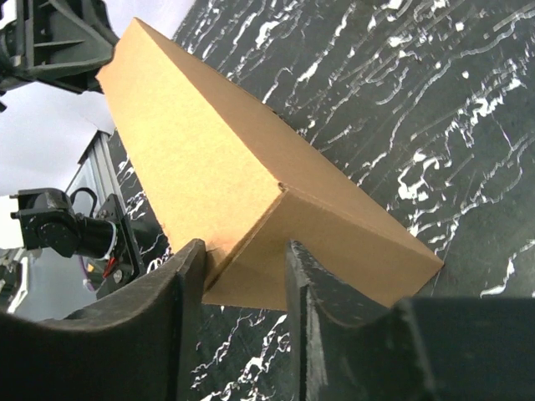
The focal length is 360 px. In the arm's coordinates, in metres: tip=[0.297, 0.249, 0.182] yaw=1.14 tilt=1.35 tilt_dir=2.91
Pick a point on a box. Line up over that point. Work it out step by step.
Box: at (247, 191)
Going straight down, the gripper lands at: (245, 247)
Error right in the picture ≈ 0.010 m
Error up in the picture ≈ 0.019 m
Picture right, in the arm's axes = (cos(yaw), sin(yaw)) = (cos(1.14), sin(1.14)) = (0.418, 0.909)
Picture up, in the arm's axes = (-sin(yaw), cos(yaw)) = (-0.909, 0.418)
Move = error right · picture right + error up · picture up = 0.010 · (0.418, 0.909) + 0.019 · (-0.909, 0.418) = (-0.013, 0.017) m
New position = tip + move = (0.297, 0.249) + (-0.013, 0.017) = (0.284, 0.266) m
Distance to move = √((-0.013)² + 0.017²) = 0.021 m
Lined up before the move (within 0.02 m)? 0.021 ≥ 0.02, so no
